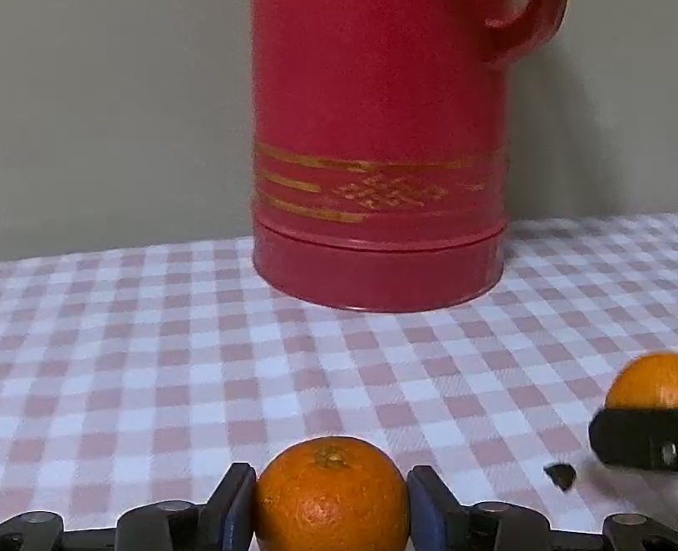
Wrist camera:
Operator: Can you tell me whether the spot at pixel x=130, y=324 or the spot at pixel x=109, y=145 is closer to the camera?
(A) the spot at pixel x=130, y=324
(B) the spot at pixel x=109, y=145
Robot: A
Operator: Can you tell how far the spot at pixel x=76, y=405 is from the camera?
(A) 24 centimetres
(B) 17 centimetres
Robot: A
Operator: Seen from the camera, which is farther off, the spot at pixel x=208, y=338 or the spot at pixel x=3, y=156?
(A) the spot at pixel x=208, y=338
(B) the spot at pixel x=3, y=156
Robot: B
Operator: How far off is the spot at pixel x=188, y=289 from whoever took this picture?
(A) 35 centimetres
(B) 130 centimetres
(C) 67 centimetres
Robot: A
Operator: Judging from the image, how far is the spot at pixel x=109, y=145 from the spot at pixel x=208, y=338?
(A) 20 centimetres
(B) 12 centimetres
Robot: A
Operator: I want to know how far the spot at pixel x=671, y=283 is from the camera.
(A) 15 centimetres
(B) 23 centimetres
(C) 36 centimetres
(D) 57 centimetres
Robot: C
Operator: How much is the distance from the spot at pixel x=188, y=289 to the spot at pixel x=671, y=283?
(A) 30 centimetres
(B) 16 centimetres
Robot: A
